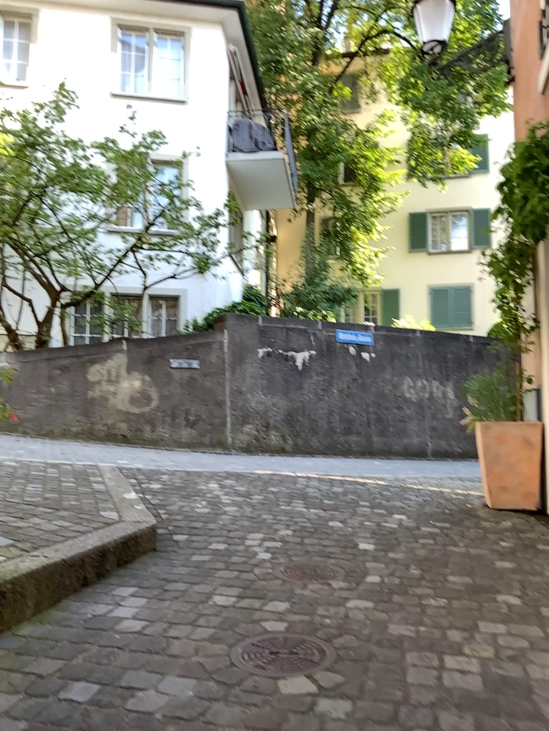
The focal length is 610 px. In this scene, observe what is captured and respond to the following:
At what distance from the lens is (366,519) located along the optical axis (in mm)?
3533

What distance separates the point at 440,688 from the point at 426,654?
0.20m

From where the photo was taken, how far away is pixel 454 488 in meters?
4.88

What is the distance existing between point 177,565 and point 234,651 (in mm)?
885

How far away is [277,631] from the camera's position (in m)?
1.91

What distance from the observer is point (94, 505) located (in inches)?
121

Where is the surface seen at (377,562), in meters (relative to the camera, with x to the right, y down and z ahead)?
(0.45, 0.88, 2.67)

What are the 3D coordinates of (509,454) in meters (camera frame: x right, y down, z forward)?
(1.67, 0.65, 4.35)

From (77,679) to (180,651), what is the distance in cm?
30

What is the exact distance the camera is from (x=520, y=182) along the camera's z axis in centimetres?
384

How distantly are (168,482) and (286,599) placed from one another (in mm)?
2428

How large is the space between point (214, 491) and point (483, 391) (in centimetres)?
216

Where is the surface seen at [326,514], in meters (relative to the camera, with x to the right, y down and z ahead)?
(0.30, 0.91, 3.65)

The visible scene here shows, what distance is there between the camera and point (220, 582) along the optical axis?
238cm

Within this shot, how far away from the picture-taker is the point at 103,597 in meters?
2.22

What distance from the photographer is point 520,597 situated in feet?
7.39

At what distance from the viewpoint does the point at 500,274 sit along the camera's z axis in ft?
15.0
